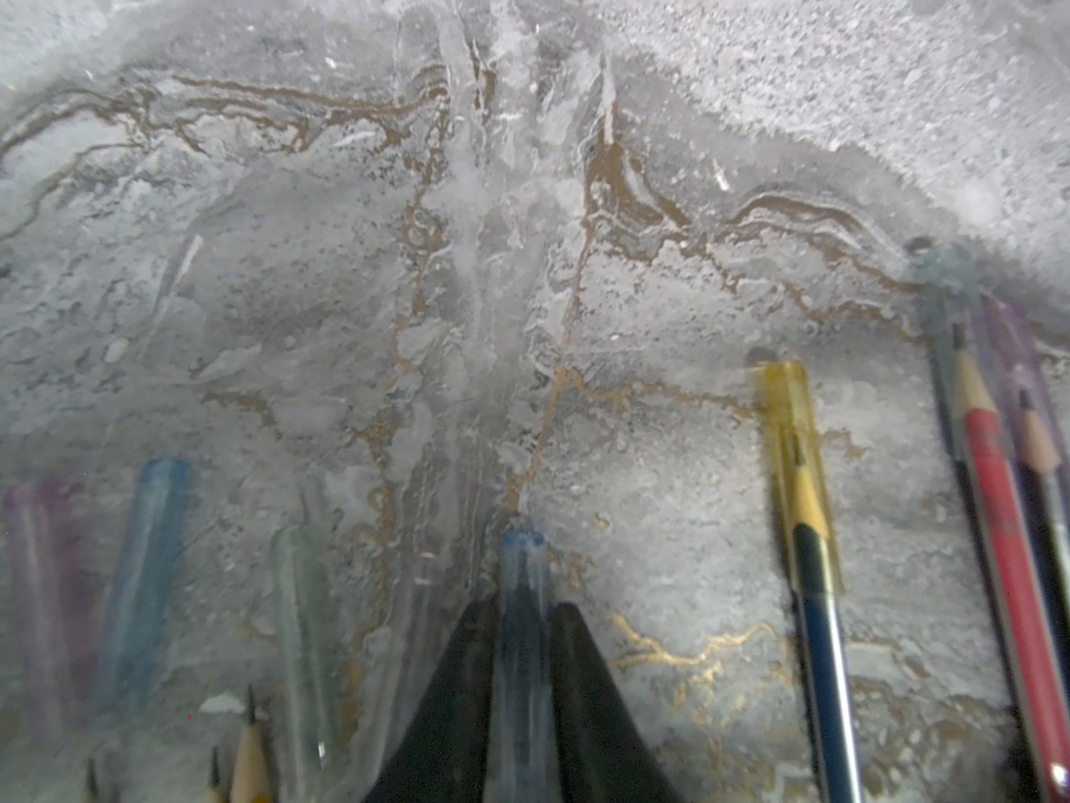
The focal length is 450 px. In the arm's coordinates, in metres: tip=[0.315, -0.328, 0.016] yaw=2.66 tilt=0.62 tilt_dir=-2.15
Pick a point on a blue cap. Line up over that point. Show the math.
Blue cap: pixel (520, 557)
Going straight down, the gripper lands at: (524, 634)
Gap right in the image: about -0.001 m
Gap up in the image: about 0.014 m
Image right, in the arm's axes = (cos(yaw), sin(yaw)) = (cos(2.66), sin(2.66)) = (-0.886, 0.463)
Image up, in the arm's axes = (-sin(yaw), cos(yaw)) = (-0.463, -0.886)
Move = gap right * image right + gap up * image up = -0.001 * (-0.886, 0.463) + 0.014 * (-0.463, -0.886) = (-0.006, -0.013) m
New position = tip + move = (0.315, -0.328) + (-0.006, -0.013) = (0.309, -0.341) m
Length of the move = sqrt((-0.006)^2 + (-0.013)^2) = 0.014 m
Lined up to begin with (within 0.02 m)? 0.014 < 0.02, so yes
